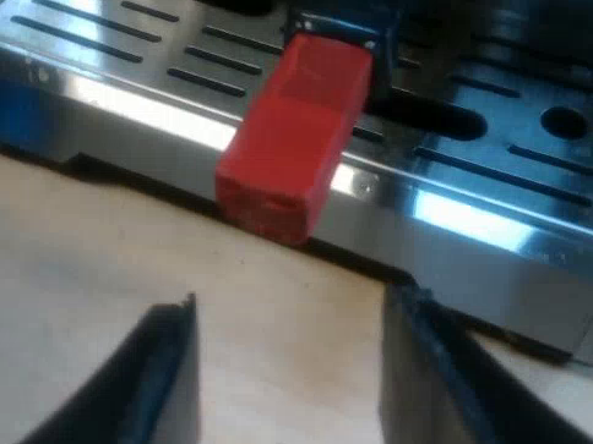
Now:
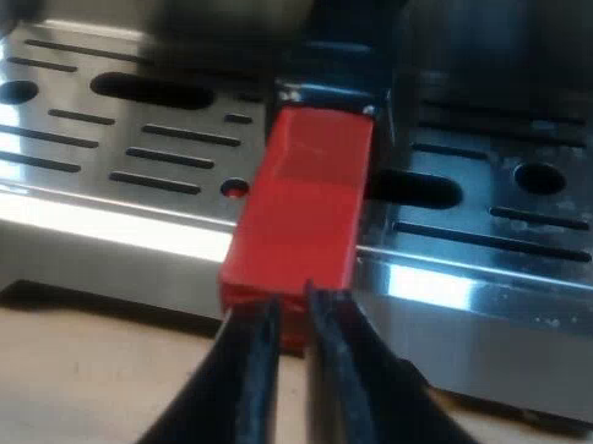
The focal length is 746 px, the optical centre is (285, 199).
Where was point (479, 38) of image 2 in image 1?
out of view
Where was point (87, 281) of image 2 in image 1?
[136, 163]
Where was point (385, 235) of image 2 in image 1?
[403, 157]
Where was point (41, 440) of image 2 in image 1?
[83, 292]
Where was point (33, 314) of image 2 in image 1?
[91, 185]
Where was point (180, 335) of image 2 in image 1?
[215, 222]
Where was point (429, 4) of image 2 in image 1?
out of view
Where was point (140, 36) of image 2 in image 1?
out of view
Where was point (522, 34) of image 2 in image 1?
out of view
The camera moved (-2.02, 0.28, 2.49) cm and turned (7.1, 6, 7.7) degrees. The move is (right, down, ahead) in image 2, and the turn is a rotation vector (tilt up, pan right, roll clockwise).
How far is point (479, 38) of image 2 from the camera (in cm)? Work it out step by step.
In image 1: out of view, so can't triangulate
Depth ≈ 32.0 cm
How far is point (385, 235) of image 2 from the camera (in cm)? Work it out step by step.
In image 1: (403, 157)
Lens distortion: small
Corrected for the turn = (403, 157) rotated by (-7.1, -6, -7.7) degrees = (324, 239)
Shift in x = 324 − 385 = -61 px
Pixels from centre = 324 − 285 = 39 px
Depth = (focal length × move right − pixels from centre × move ahead) / shift = (746 × (-2.02) − 39 × 2.49) / (-61) = (-1506.92 − 97.11) / (-61) = -1604.03 / (-61) = 26.3 cm
